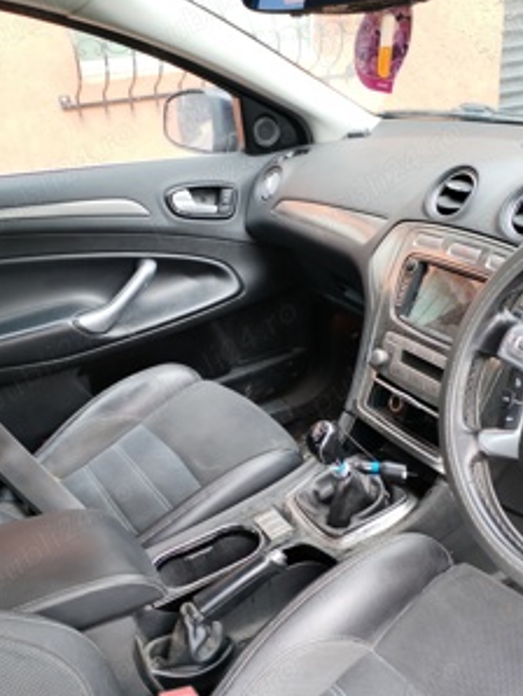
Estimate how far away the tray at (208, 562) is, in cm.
97.2
